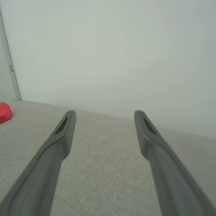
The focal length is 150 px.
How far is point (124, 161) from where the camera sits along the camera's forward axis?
1.003 ft

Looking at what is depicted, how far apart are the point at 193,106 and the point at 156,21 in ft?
1.14

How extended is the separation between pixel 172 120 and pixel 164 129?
0.20m

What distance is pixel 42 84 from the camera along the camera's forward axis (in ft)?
2.87

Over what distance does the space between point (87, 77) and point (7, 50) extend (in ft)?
1.90

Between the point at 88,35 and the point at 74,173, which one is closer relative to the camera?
the point at 74,173

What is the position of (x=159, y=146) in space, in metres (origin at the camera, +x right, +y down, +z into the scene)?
(0.026, 0.020, 0.075)

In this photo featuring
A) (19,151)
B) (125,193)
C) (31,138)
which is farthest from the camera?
(31,138)

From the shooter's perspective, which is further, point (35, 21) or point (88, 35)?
point (35, 21)

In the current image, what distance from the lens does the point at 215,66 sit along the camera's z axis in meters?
0.50

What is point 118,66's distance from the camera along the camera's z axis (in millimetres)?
642

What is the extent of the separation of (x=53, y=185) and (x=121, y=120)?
0.43 m

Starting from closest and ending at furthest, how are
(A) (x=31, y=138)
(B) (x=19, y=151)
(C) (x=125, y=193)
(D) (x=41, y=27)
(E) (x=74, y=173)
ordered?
(C) (x=125, y=193), (E) (x=74, y=173), (B) (x=19, y=151), (A) (x=31, y=138), (D) (x=41, y=27)

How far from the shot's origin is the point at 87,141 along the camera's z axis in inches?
14.35

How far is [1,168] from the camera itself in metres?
0.28

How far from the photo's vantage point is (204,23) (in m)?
0.47

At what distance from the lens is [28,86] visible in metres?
0.94

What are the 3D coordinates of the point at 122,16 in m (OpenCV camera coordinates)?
(0.058, -0.361, 0.563)

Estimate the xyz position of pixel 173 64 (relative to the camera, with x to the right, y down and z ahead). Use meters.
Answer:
(0.246, -0.163, 0.550)

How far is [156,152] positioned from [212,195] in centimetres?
25.3

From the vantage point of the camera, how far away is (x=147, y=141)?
0.265 feet

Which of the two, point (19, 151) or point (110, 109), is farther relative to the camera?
point (110, 109)

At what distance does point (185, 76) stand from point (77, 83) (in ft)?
1.64
